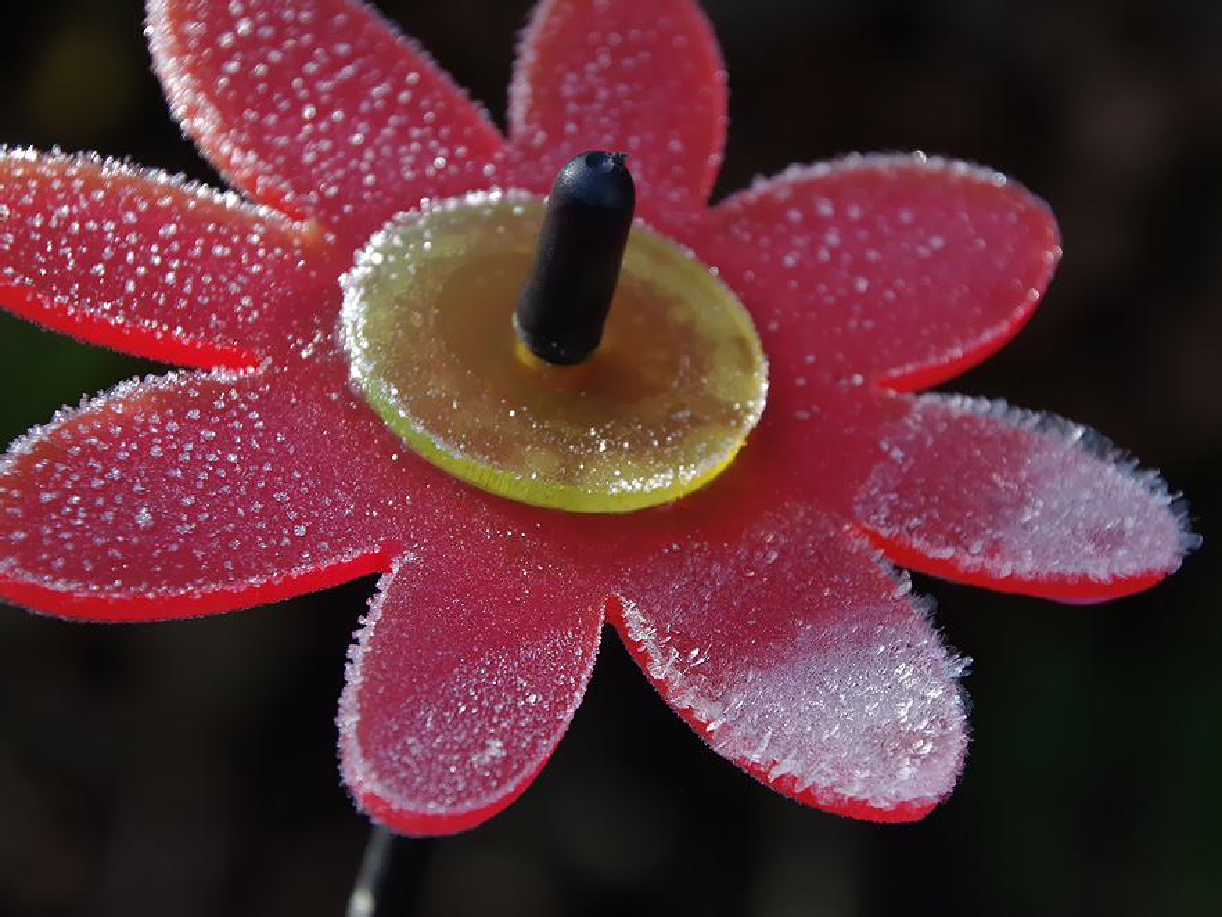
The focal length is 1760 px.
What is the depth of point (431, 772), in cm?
8.3
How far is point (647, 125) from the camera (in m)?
0.119
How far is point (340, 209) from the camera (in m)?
0.107
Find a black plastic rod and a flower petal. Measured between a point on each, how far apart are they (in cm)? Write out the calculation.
Black plastic rod: pixel (578, 258), depth ≈ 9.6 cm
Flower petal: pixel (884, 265), depth ≈ 11.7 cm
Difference in the image plane ≈ 1.9 cm
Depth difference = 11.7 - 9.6 = 2.1 cm
Straight-line distance = sqrt(difference in the image plane^2 + depth difference^2) = sqrt(1.9^2 + 2.1^2) = 2.8 cm
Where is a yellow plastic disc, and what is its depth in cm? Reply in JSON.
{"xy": [527, 399], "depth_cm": 10.0}
